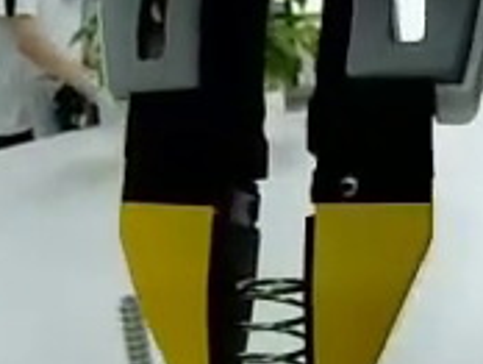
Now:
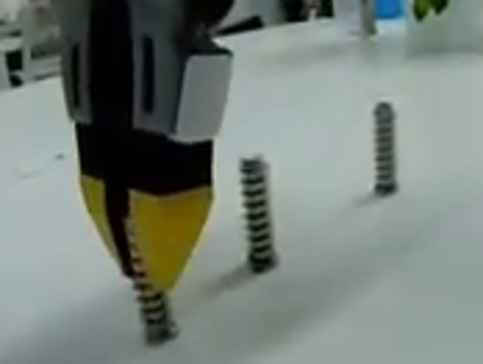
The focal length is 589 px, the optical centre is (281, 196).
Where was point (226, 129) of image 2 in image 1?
out of view
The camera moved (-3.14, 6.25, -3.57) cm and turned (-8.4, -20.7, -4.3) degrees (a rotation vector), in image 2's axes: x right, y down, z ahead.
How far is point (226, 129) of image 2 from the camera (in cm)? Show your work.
Same point in image 1: out of view, so can't triangulate
Estimated depth ≈ 57.6 cm
